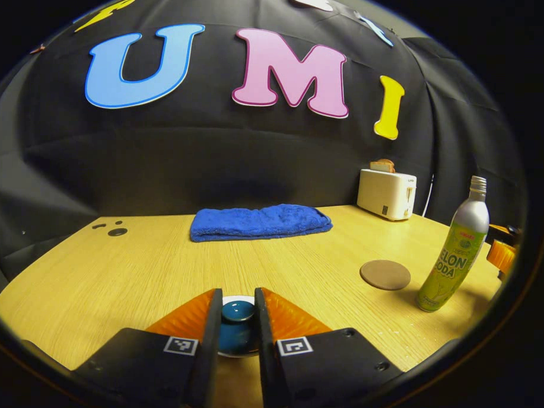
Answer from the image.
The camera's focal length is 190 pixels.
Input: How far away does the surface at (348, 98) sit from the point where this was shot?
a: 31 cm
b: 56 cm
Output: b
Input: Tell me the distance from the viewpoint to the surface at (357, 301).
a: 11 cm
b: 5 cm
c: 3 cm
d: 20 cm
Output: d
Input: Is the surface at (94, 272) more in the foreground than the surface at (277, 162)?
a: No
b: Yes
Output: b
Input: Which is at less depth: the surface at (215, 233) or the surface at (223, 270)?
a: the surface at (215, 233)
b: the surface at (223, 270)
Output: b
